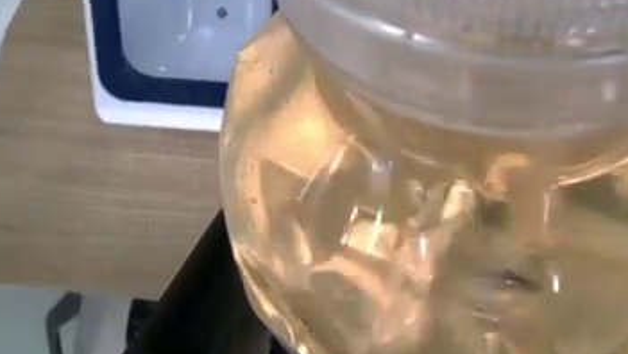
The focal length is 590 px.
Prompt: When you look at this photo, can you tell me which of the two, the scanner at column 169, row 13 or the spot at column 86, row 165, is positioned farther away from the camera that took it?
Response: The spot at column 86, row 165 is farther.

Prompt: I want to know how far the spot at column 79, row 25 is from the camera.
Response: 0.329 m from the camera.

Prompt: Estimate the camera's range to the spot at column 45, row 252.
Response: About 0.353 m.

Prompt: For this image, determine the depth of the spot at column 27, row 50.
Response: That's 0.333 m.

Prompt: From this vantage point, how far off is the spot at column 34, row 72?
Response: Estimated at 0.335 m.

